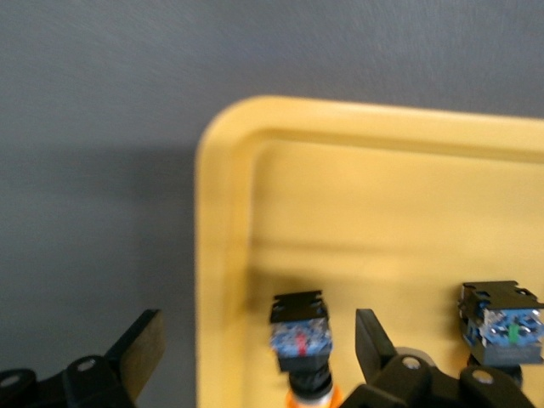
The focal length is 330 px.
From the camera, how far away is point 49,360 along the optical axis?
24.9 centimetres

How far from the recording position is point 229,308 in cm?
20.3

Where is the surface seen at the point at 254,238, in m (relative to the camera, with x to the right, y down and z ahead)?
(-0.012, 0.020, 0.204)

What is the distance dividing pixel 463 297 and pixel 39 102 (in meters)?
0.28

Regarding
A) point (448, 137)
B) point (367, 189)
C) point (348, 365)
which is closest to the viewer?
point (448, 137)

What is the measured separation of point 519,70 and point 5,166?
298mm

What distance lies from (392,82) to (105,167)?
0.17m

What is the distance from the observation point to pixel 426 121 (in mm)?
156

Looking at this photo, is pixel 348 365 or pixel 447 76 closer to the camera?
pixel 447 76

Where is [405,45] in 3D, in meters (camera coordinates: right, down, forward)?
(0.067, -0.082, 0.167)

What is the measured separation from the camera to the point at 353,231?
0.653 ft

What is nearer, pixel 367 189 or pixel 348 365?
pixel 367 189

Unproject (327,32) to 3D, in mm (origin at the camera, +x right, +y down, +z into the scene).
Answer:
(27, -89, 168)

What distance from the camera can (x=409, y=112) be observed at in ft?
0.51

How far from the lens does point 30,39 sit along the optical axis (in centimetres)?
17.8

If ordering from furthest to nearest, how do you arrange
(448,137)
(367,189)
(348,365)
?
(348,365) > (367,189) > (448,137)

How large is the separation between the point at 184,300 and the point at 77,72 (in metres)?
0.15

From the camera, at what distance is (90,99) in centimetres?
18.6

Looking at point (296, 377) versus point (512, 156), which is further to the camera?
point (296, 377)

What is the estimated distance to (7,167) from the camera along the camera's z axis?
0.663ft

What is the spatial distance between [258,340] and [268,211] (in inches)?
3.79

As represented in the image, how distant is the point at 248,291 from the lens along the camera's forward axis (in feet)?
0.71

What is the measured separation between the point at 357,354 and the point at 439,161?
4.46 inches
